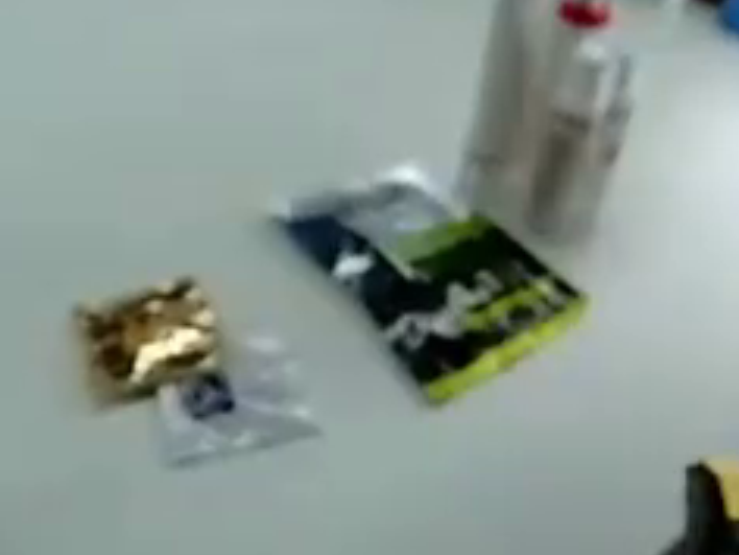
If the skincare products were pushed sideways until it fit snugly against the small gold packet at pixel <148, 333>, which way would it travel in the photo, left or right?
left
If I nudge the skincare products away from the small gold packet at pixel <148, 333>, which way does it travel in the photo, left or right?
right
